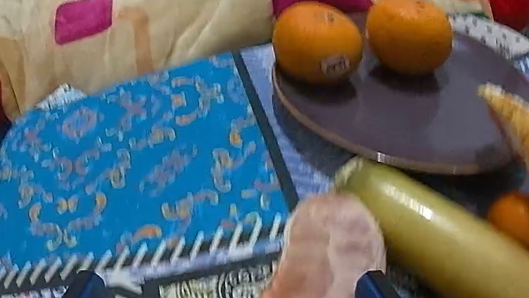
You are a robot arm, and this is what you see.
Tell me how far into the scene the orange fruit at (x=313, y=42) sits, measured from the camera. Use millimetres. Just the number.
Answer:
223
